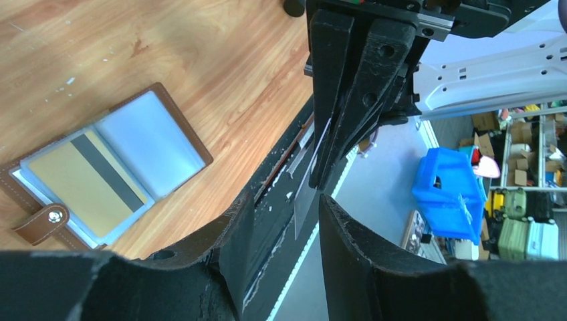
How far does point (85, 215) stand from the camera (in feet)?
0.84

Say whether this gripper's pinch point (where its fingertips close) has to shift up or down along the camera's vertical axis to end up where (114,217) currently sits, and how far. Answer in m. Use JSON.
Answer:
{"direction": "down", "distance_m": 0.034}

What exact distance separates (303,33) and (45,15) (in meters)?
0.35

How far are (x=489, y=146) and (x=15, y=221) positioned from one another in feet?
16.23

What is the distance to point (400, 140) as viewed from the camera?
0.74 metres

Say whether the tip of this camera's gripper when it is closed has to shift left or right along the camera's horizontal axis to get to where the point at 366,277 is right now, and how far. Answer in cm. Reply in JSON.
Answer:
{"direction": "right", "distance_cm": 1.7}

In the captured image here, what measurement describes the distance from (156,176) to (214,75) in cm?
15.1

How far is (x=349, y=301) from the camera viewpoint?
0.07 m

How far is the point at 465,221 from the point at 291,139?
0.56 meters

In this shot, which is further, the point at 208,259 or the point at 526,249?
the point at 526,249

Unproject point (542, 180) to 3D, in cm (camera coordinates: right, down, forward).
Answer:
(332.2, 22.0, 373.7)

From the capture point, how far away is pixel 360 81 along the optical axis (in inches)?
6.60

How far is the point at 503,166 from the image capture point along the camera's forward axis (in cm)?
408.1

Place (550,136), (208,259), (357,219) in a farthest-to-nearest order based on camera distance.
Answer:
(550,136)
(357,219)
(208,259)

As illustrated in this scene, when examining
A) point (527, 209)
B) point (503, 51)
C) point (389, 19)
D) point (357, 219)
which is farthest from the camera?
point (527, 209)

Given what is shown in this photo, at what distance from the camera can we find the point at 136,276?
0.04 metres

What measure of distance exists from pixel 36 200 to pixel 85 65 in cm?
13.0

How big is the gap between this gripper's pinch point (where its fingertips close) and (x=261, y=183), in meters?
0.27

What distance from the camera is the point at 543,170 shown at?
12.461ft

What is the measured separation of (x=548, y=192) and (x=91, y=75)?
490.9 cm

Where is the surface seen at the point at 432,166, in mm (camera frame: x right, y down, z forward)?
(381, 7, 760)

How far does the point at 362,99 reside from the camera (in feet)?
0.58

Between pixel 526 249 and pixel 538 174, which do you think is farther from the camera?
pixel 538 174

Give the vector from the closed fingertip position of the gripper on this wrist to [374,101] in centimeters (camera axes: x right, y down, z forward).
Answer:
(5.4, -5.5, 2.7)

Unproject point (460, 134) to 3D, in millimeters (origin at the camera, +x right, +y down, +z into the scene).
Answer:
(2416, -404, 4040)

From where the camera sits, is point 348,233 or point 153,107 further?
point 153,107

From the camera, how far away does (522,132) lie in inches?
168.66
